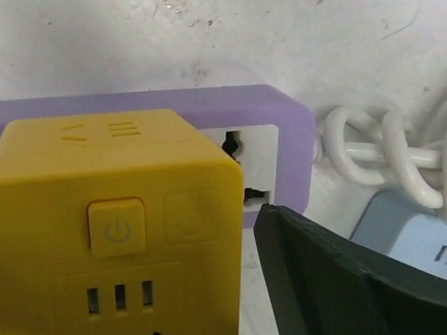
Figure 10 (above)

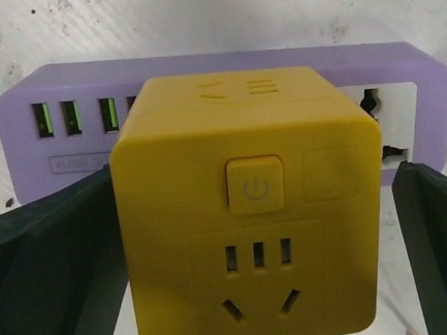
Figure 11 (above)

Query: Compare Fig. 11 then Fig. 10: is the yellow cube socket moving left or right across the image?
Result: Left.
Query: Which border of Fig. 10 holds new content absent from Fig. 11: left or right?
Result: Right.
